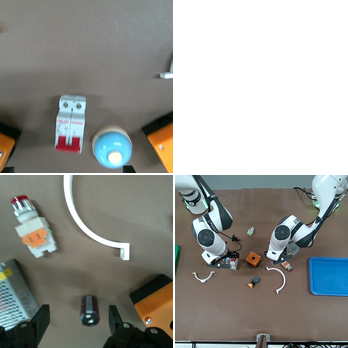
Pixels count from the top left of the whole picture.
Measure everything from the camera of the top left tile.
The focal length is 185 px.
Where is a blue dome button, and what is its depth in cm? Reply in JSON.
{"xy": [112, 147], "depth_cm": 26.7}
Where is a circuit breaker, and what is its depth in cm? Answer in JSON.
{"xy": [71, 123], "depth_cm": 23.2}
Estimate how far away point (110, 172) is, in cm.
32.3
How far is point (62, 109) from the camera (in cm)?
25.0
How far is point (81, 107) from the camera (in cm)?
24.7
